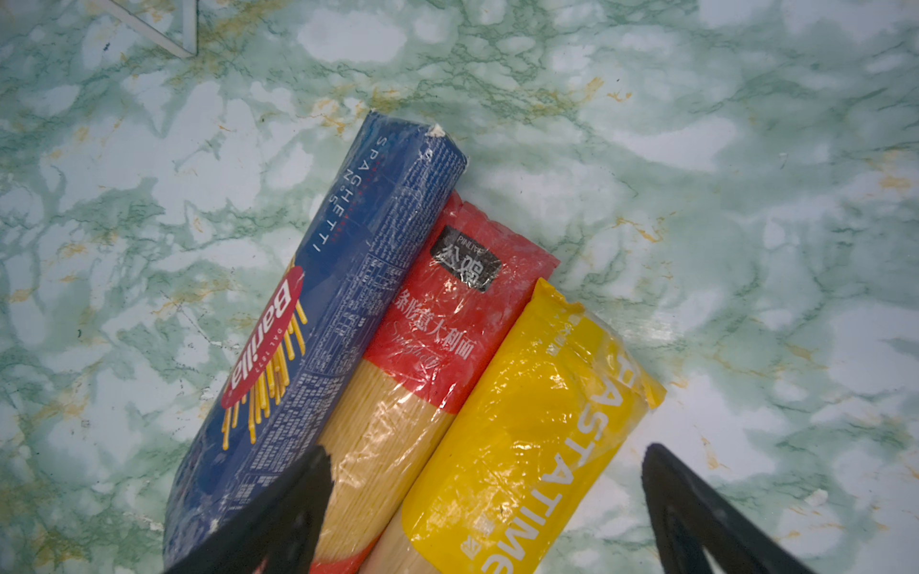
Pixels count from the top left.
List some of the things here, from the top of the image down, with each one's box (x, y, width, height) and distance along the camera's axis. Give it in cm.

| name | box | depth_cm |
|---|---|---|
| white metal bracket | [93, 0, 104, 58] | 24.8 |
| blue spaghetti box | [164, 112, 303, 455] | 16.3 |
| red pasta package | [311, 193, 248, 381] | 17.5 |
| yellow pasta package | [361, 279, 305, 295] | 16.4 |

